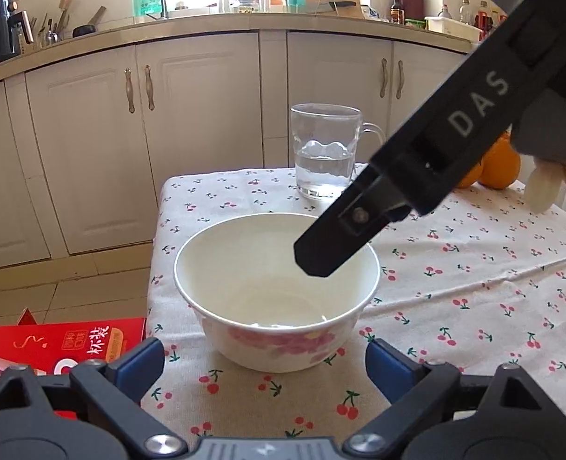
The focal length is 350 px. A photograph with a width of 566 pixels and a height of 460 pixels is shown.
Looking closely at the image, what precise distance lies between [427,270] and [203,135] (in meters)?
0.918

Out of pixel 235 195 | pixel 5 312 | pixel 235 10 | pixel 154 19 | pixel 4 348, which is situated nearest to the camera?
pixel 4 348

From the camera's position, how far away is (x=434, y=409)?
71mm

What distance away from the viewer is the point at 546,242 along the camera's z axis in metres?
0.318

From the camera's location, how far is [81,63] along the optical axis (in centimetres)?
81.9

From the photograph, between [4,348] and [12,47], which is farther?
[12,47]

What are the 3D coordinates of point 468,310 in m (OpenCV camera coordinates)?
(0.136, 0.056, 0.223)

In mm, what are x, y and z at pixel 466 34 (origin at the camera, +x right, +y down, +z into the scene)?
(736, -797, 1086)

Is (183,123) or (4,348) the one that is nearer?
(4,348)

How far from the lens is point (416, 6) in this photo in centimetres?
132.2

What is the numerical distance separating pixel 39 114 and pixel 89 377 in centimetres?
111.3

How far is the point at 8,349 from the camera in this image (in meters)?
0.203

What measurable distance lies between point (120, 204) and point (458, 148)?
3.792 ft

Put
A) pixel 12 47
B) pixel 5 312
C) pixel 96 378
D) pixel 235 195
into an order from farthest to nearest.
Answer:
1. pixel 5 312
2. pixel 12 47
3. pixel 235 195
4. pixel 96 378

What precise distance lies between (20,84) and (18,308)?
793 millimetres

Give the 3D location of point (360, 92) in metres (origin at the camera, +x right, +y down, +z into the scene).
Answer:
(0.266, -0.472, 1.099)

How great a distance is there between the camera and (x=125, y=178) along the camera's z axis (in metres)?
1.035

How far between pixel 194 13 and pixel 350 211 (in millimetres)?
1508

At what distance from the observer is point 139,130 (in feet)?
3.201

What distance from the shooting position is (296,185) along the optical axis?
40.2cm

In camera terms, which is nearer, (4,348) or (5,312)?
(4,348)

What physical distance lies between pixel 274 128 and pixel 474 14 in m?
1.149

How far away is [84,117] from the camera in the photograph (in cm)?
90.1
